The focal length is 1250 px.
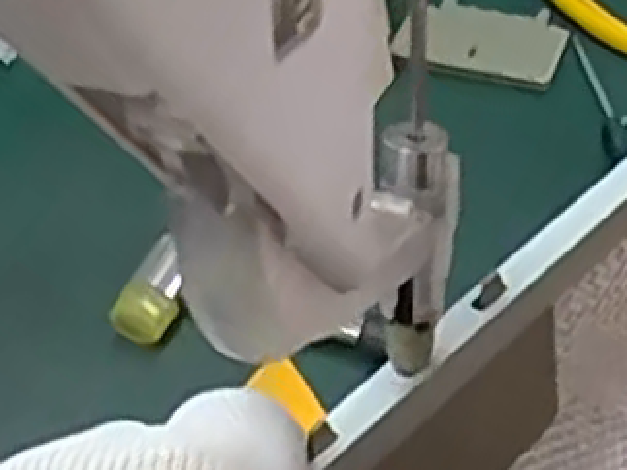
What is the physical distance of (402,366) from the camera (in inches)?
9.96

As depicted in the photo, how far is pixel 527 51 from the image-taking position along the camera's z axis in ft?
2.072

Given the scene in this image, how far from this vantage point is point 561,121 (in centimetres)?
60.2

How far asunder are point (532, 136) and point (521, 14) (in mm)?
87

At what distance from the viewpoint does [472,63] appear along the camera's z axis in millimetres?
634

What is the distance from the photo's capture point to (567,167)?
592mm

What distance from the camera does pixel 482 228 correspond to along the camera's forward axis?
0.609 metres

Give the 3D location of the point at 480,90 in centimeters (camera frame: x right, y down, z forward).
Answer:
(8.4, -7.3, 62.9)

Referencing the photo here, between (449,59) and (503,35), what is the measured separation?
0.100 ft

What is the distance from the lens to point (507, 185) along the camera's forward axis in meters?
0.611

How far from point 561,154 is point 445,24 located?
109 millimetres

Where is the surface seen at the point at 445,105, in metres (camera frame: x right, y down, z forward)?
(0.067, -0.065, 0.628)

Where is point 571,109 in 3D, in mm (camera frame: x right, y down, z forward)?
(125, -61, 601)

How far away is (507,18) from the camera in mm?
651

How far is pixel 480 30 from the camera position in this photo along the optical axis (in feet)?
2.130
